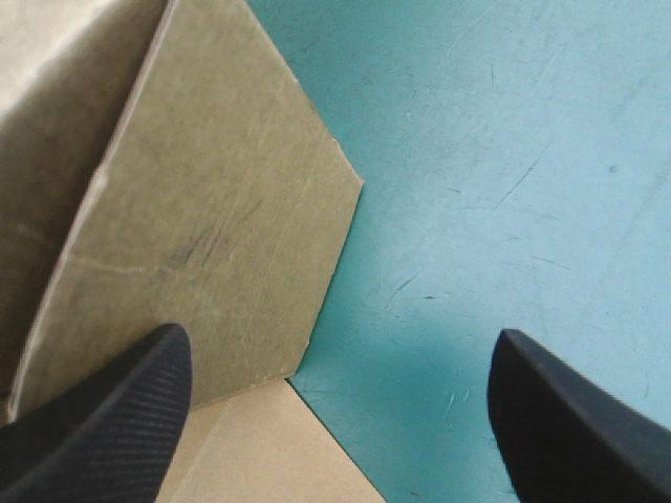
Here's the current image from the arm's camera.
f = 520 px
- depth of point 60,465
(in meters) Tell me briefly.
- I'd say 0.068 m.
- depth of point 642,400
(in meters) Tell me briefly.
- I'd say 0.232 m.
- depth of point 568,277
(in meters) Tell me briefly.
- I'd say 0.247 m.
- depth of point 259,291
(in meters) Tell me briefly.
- I'd say 0.175 m.
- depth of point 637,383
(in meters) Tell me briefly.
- I'd say 0.233 m.
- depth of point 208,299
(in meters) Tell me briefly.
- I'd say 0.140 m.
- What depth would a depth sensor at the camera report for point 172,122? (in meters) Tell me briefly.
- The depth is 0.101 m.
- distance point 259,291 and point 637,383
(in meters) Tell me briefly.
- roughly 0.178 m
